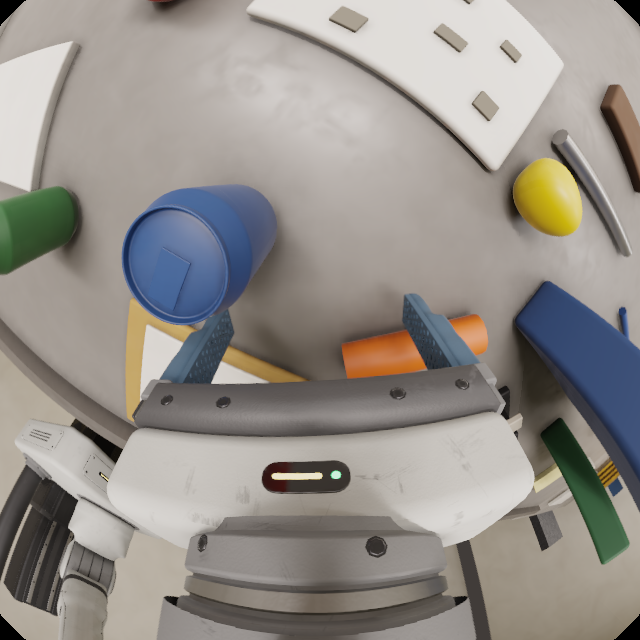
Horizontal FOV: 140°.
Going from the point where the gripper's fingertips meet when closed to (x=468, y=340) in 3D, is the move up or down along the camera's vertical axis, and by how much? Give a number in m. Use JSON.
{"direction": "down", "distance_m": 0.020}

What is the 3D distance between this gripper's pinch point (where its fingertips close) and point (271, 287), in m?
0.054

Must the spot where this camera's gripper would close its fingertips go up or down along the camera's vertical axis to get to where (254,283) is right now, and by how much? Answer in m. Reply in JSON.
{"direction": "up", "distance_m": 0.024}

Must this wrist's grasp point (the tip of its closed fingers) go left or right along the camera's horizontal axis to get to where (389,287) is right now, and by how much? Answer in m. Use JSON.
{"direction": "right", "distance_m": 0.057}

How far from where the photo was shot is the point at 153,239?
0.084 metres

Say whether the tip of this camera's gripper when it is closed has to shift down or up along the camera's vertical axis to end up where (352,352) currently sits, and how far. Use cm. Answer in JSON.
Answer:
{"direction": "down", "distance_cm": 2.9}

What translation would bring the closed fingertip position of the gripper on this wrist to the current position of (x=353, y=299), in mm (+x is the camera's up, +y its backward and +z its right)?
(12, -41, 29)

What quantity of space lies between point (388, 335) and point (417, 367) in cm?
3.5

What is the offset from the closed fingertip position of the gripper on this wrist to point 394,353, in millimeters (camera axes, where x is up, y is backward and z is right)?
(-29, -29, 59)

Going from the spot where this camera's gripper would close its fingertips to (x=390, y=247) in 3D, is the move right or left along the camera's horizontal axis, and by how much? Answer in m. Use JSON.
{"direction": "right", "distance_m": 0.054}

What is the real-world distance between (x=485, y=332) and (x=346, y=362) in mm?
117

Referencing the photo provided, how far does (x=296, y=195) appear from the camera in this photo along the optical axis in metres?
0.165

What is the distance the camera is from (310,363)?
0.236 meters

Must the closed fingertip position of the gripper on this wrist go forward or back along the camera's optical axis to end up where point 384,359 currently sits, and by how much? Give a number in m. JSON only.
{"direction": "forward", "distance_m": 0.029}

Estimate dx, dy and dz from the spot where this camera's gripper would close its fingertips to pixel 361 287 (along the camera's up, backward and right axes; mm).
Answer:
(21, -36, 35)

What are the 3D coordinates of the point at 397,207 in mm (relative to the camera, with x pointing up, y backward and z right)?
(80, -169, 55)

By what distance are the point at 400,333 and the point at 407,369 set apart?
0.096ft

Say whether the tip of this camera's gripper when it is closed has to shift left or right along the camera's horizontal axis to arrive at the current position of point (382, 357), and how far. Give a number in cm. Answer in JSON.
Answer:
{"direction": "right", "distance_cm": 5.0}

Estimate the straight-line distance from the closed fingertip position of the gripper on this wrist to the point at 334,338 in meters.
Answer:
0.064

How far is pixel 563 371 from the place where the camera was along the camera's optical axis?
0.141 metres
